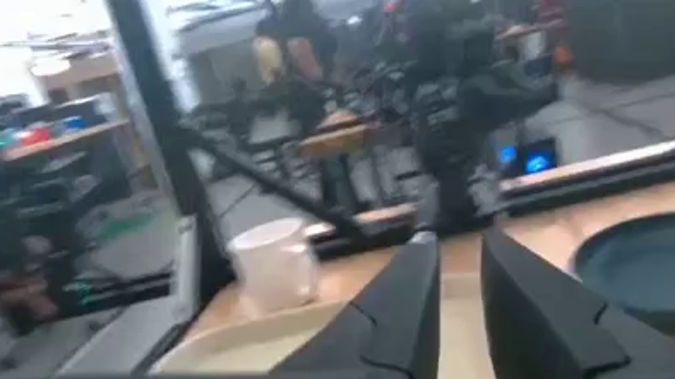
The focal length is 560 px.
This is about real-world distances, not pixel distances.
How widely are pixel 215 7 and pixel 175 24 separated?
0.346m

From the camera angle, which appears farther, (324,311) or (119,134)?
(119,134)

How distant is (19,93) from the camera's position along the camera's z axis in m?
4.180

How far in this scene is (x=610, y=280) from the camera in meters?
0.498

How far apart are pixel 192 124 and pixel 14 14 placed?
4.141 meters

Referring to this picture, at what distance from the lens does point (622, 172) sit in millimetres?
749

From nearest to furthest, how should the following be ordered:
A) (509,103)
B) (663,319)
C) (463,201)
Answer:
(663,319) → (509,103) → (463,201)

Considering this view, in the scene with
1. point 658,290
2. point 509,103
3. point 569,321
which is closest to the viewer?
point 569,321

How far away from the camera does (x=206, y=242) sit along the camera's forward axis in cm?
81.6

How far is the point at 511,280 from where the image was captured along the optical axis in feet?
0.274

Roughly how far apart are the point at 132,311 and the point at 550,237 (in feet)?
1.890

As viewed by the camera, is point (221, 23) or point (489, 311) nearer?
point (489, 311)

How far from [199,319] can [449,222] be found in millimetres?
344

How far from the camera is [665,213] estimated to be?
0.538m

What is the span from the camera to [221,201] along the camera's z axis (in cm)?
81.7

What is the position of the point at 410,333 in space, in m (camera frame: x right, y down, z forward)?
(0.009, 0.017, 0.066)

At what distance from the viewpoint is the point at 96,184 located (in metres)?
4.661

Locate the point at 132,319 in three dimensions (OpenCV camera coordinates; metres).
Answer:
(-0.265, 0.171, 0.783)

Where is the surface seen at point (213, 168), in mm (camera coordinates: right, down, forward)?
(-169, -30, 805)

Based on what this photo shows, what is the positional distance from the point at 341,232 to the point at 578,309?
2.391 ft

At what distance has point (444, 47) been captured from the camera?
2.084 ft

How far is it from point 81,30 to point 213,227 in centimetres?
437.9

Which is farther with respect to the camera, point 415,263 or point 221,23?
point 221,23
